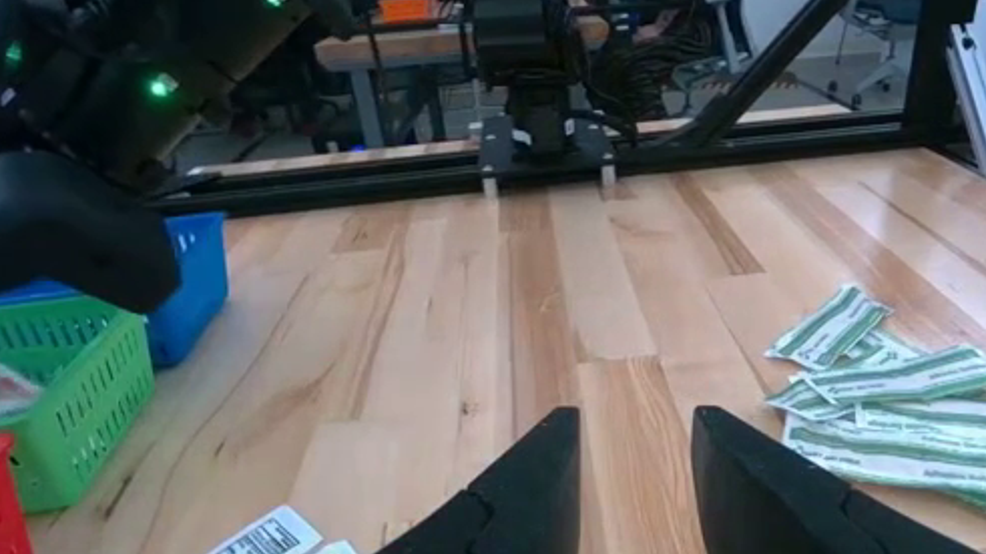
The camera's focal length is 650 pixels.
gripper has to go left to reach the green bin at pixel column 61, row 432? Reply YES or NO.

YES

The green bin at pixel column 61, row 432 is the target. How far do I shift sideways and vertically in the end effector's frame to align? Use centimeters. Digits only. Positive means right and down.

(-22.4, 7.6)

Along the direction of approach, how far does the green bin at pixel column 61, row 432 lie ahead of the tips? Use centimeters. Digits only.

13.6

